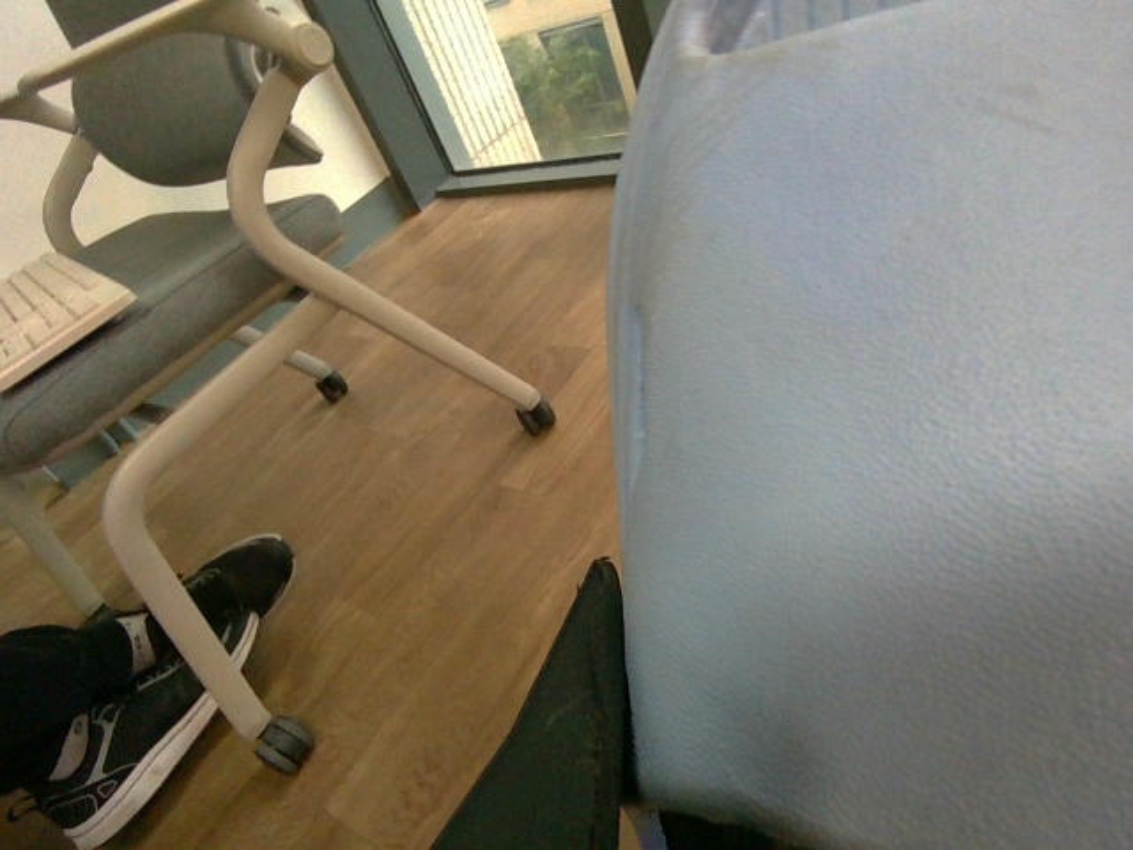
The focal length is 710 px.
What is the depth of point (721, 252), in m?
0.069
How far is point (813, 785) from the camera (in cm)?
6.3
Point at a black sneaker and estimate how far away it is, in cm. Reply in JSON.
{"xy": [144, 730], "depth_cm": 73.2}
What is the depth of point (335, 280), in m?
0.711
